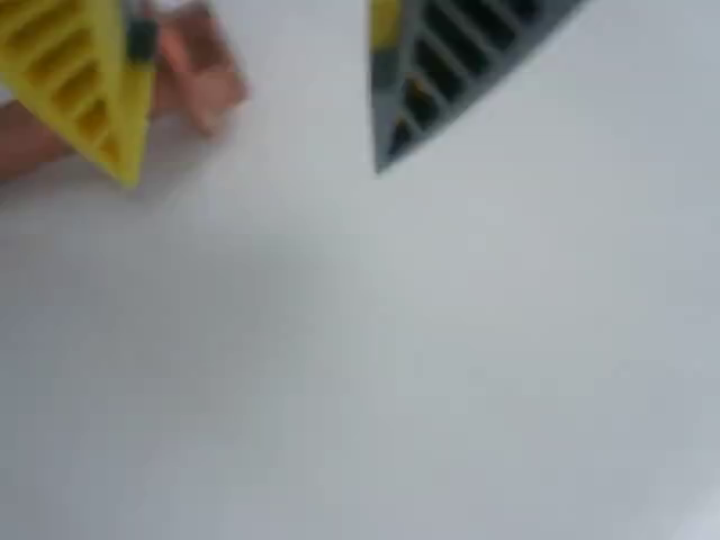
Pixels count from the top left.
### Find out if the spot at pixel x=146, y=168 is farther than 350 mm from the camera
Nope

